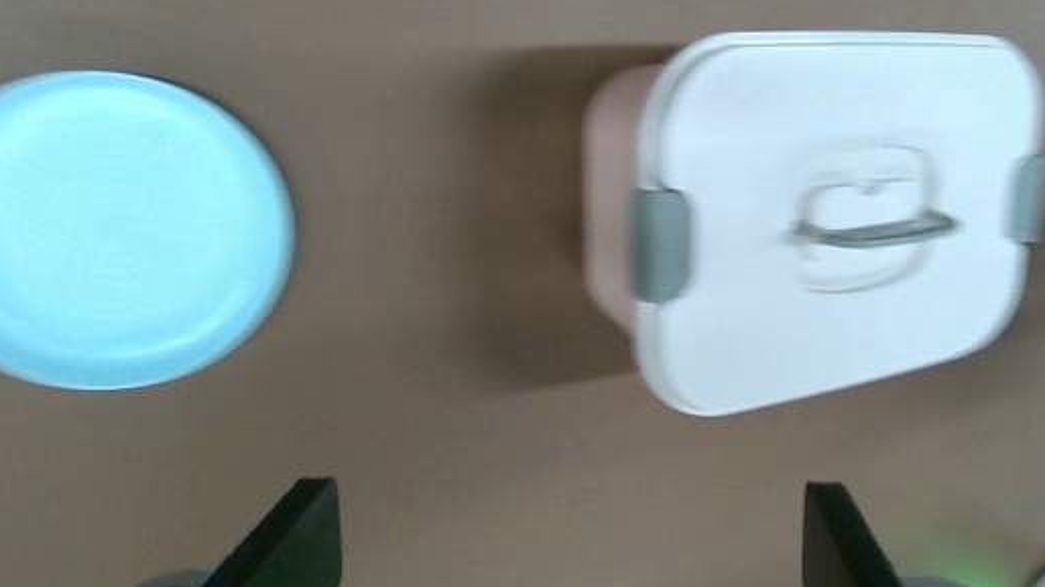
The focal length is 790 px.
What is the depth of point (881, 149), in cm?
51.1
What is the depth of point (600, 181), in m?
0.54
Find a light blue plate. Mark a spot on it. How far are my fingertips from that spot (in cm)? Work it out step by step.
Where the fingertips would meet: pixel (570, 525), depth ≈ 16.4 cm
Light blue plate: pixel (129, 214), depth ≈ 45.8 cm
Ahead = object depth − fingertip depth = 45.8 − 16.4 = 29.4 cm
Right of the fingertips ≈ -27.7 cm
Down from the fingertips ≈ -7.0 cm
Straight-line distance = √(ahead² + right² + down²) = √(29.4² + (-27.7)² + (-7.0)²) = 41.0 cm
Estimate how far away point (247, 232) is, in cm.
48.5
